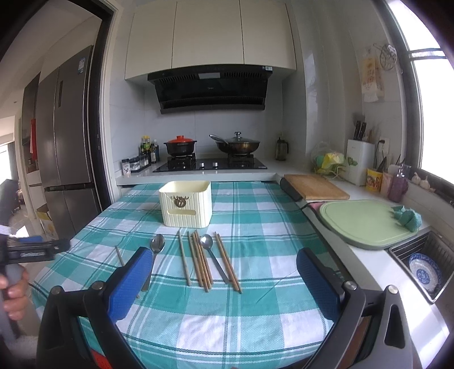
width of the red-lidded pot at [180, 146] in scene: 20.6 cm
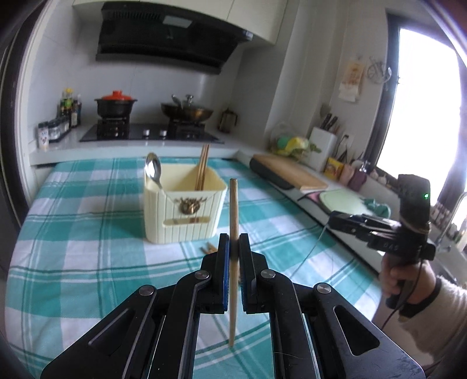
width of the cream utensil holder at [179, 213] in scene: 15.5 cm
